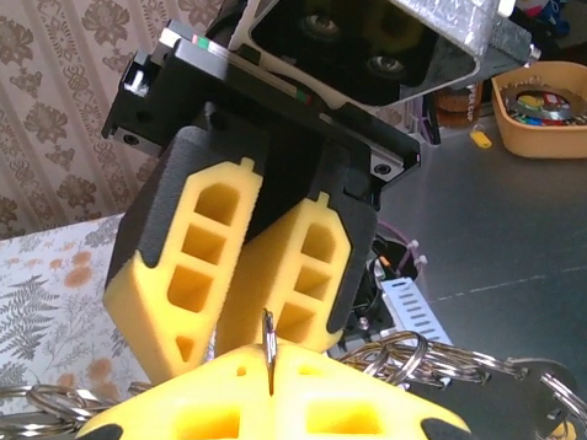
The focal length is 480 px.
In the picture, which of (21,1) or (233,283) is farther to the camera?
(21,1)

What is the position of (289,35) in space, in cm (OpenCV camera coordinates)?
(-0.1, -4.7, 11.9)

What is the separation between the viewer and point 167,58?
5.27 inches

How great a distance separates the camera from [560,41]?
1174 mm

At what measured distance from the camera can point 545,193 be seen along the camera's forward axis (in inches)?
28.12

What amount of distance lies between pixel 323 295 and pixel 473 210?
0.616 metres

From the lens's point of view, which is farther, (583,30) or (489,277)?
(583,30)

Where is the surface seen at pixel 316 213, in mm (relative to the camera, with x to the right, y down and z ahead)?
(7, -2, 142)

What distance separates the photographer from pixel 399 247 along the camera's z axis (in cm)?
65.5

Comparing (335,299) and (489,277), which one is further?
(489,277)

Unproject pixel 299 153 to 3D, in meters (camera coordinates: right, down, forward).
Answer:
(0.002, -0.022, 0.155)

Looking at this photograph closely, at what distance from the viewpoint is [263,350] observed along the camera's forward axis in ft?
0.288

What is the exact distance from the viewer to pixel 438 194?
74.0 centimetres

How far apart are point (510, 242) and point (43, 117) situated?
2.321 feet

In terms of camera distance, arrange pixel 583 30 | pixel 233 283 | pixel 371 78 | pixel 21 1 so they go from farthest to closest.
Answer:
pixel 583 30
pixel 21 1
pixel 233 283
pixel 371 78

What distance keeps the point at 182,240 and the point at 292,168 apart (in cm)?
5.1

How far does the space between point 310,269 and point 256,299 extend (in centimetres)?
1.8

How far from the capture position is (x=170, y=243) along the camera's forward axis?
0.390 ft

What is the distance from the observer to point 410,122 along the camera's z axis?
0.875 meters

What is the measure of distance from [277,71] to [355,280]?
0.069 meters

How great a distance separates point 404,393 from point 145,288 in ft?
0.219

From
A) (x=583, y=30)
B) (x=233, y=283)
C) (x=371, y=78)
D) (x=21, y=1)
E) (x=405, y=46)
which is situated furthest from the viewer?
(x=583, y=30)

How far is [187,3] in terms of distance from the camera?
0.674 meters
